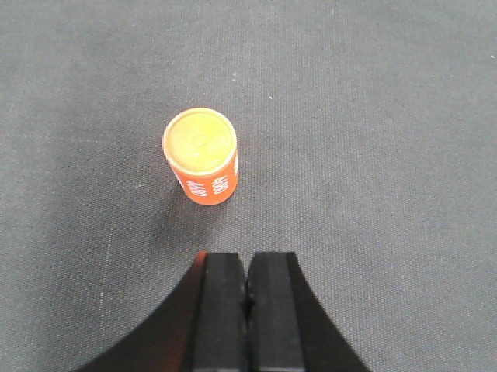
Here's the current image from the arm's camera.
the orange cylinder distance from viewpoint (cm)	23.2
the orange cylinder breadth (cm)	4.4
